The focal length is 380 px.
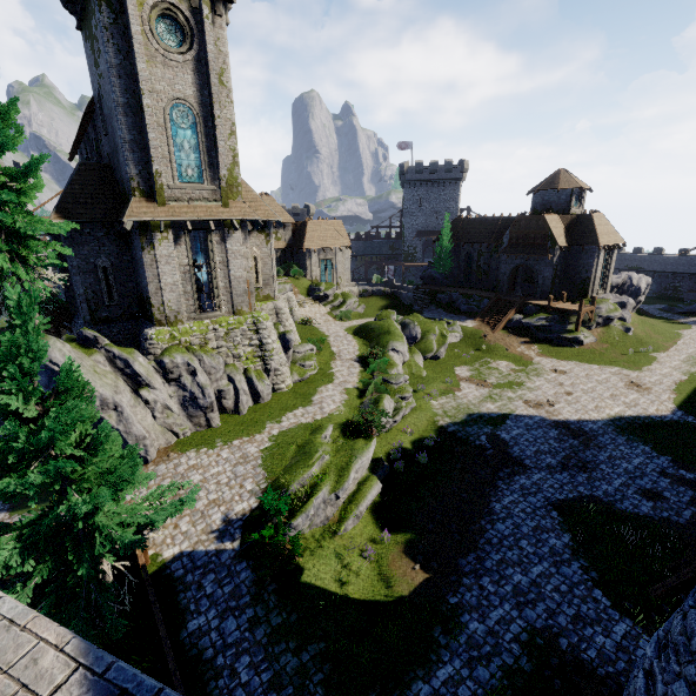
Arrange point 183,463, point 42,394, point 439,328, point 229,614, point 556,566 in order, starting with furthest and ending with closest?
1. point 439,328
2. point 183,463
3. point 556,566
4. point 229,614
5. point 42,394

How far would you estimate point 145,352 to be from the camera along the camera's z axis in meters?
20.0

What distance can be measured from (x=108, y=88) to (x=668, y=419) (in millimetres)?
37525

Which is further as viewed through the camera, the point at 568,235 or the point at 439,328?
the point at 568,235

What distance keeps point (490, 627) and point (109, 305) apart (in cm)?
2359

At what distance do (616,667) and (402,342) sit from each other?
73.8 feet

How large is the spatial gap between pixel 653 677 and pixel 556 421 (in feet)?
64.5

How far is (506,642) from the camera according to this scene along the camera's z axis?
12153 mm

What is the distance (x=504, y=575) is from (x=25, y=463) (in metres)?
15.8

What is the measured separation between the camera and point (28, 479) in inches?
337

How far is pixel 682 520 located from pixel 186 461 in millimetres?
22881

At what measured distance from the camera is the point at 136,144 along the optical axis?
60.0ft

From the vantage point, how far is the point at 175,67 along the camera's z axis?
60.3ft

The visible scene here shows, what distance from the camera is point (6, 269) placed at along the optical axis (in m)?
14.9

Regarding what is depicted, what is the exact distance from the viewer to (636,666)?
7.57 metres

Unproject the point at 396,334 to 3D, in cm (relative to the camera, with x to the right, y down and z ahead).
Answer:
(419, -116, 3227)

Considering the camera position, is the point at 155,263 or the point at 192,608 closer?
the point at 192,608

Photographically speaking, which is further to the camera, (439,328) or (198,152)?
(439,328)

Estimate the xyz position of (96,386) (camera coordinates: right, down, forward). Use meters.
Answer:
(-11.23, 1.71, 16.79)

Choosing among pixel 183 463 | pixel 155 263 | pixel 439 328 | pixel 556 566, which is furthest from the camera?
pixel 439 328

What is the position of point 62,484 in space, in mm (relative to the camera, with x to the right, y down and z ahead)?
(-7918, 3804, 10431)

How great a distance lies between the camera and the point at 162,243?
19.7 metres

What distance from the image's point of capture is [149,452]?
1801 cm
